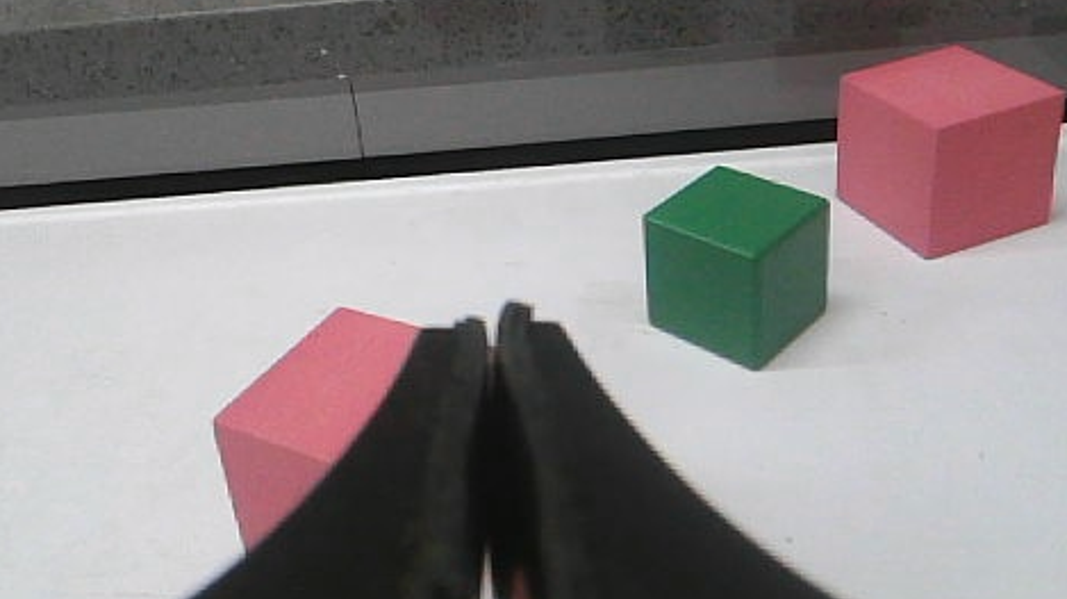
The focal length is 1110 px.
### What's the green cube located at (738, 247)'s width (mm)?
70

